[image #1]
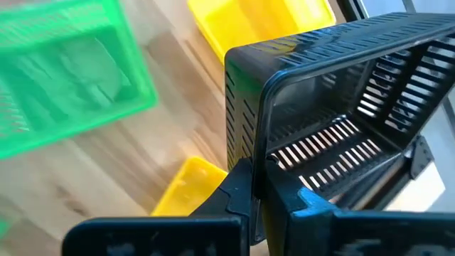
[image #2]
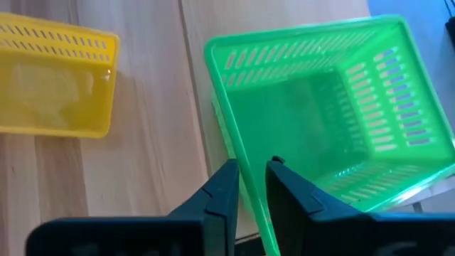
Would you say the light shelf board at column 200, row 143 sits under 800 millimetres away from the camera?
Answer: Yes.
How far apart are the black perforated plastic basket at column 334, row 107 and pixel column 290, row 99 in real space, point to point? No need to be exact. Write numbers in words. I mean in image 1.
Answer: Forty-nine millimetres.
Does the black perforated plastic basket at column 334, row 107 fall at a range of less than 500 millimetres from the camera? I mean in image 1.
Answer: Yes.
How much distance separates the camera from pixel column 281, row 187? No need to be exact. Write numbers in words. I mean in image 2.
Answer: Eighty-one millimetres.
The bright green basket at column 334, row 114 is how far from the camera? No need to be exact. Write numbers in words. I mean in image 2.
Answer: Three hundred forty-four millimetres.
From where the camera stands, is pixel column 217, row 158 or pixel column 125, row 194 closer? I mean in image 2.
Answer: Pixel column 125, row 194.
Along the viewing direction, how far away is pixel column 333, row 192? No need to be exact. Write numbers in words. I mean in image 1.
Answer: One hundred fifty-six millimetres.
